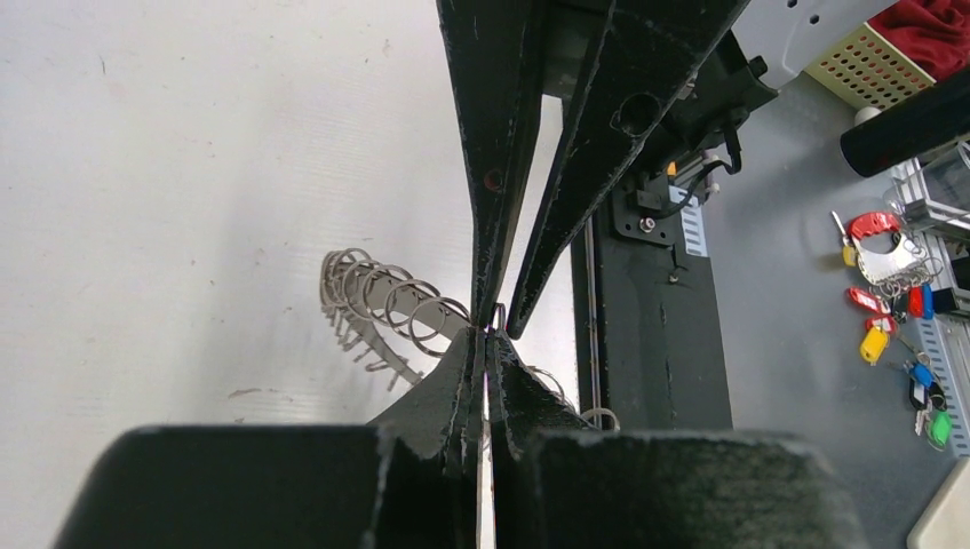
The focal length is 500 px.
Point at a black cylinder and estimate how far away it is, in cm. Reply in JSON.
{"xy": [928, 120], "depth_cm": 57.1}
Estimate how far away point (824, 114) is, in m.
0.660
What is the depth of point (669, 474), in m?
0.032
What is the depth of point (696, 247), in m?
0.483
